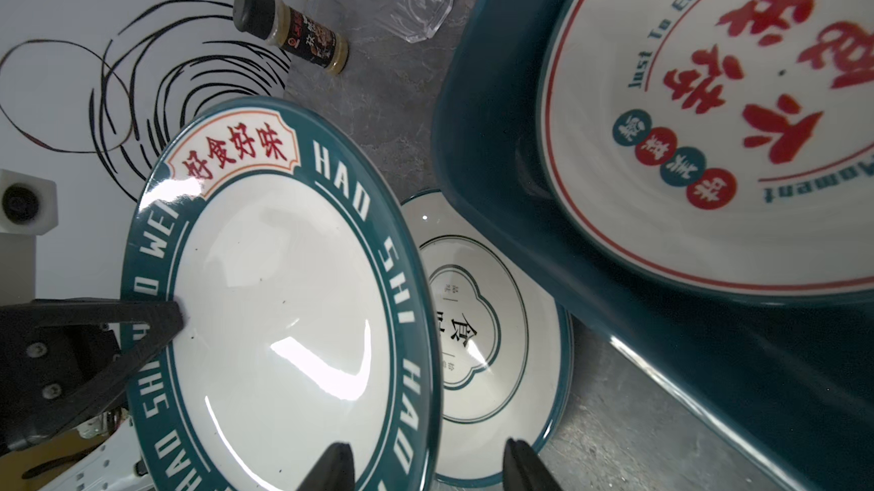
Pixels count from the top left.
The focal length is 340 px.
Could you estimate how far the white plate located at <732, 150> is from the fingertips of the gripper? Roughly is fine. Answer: 18cm
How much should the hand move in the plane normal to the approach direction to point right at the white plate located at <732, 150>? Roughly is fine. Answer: 14cm to the right, 6cm up
